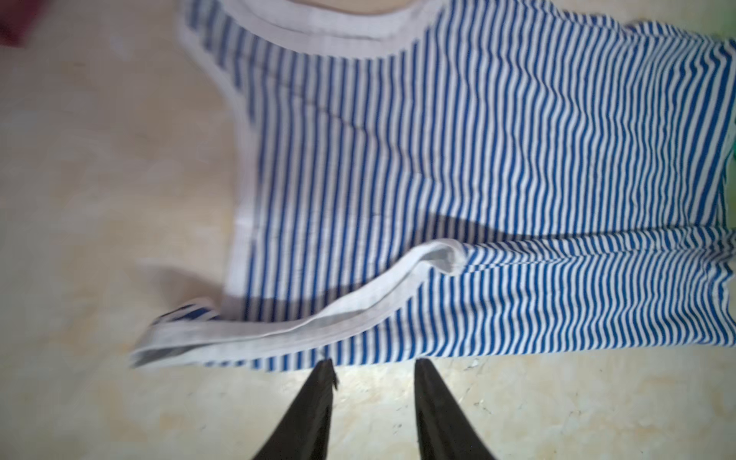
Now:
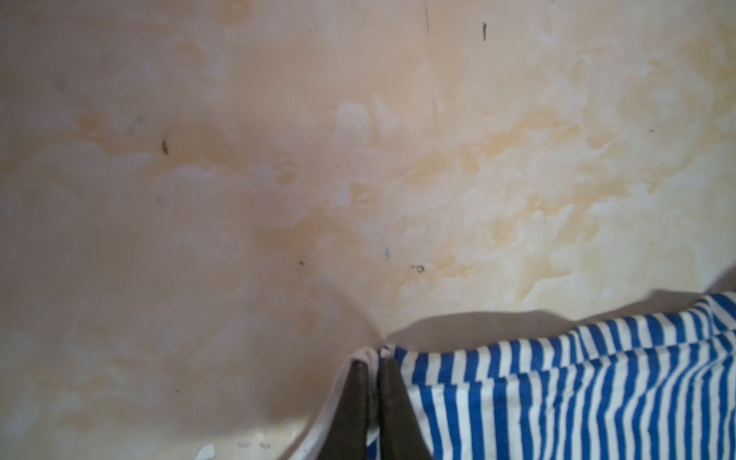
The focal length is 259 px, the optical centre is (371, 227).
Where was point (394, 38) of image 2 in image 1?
out of view
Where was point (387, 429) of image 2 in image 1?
on the gripper
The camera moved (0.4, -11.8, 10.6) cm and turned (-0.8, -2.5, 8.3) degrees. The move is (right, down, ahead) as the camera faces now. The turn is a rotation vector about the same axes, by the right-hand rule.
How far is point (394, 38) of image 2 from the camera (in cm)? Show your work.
Match in image 1: out of view, so can't triangulate
Depth ≈ 9.9 cm
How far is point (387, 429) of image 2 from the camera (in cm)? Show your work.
Match in image 1: it moves with the camera, so can't triangulate
Depth ≈ 6.3 cm
